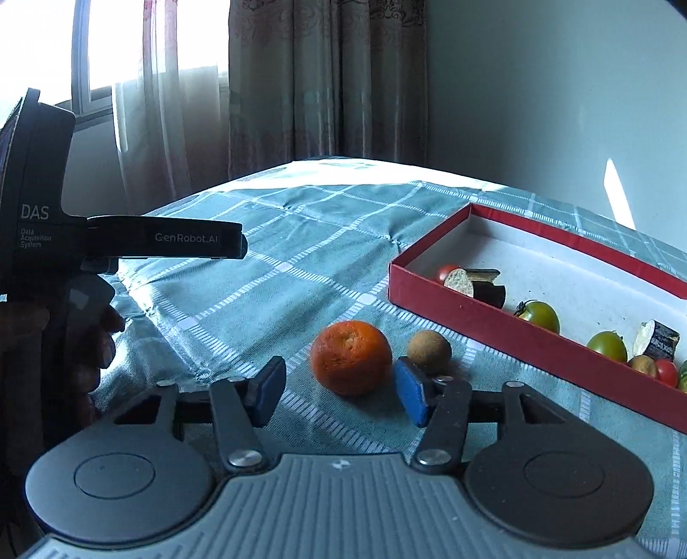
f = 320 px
Between the green tomato at (x=537, y=313) and the brown fruit at (x=428, y=350), which has the larger pixel column number, counting from the image's left edge: the brown fruit at (x=428, y=350) or the green tomato at (x=537, y=313)?
A. the brown fruit B. the green tomato
Answer: B.
From the camera's viewpoint, on which side of the brown fruit at (x=428, y=350) is the green tomato at (x=537, y=313) located: left or right?
A. left B. right
Answer: B.
